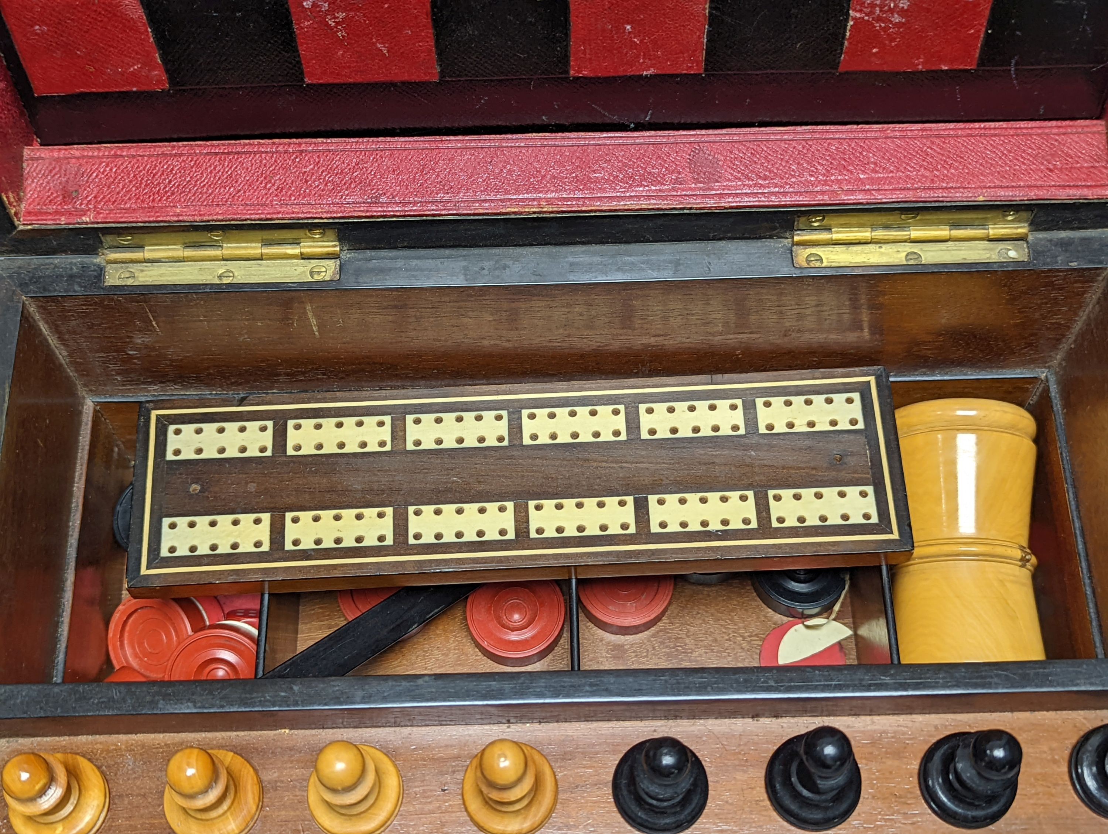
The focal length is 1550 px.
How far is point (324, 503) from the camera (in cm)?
47.9
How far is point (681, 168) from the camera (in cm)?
45.6
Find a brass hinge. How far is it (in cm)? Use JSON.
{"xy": [221, 257], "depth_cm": 46.5}
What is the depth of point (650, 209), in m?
0.455
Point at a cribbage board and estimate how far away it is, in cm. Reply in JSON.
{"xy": [516, 479], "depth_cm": 48.1}
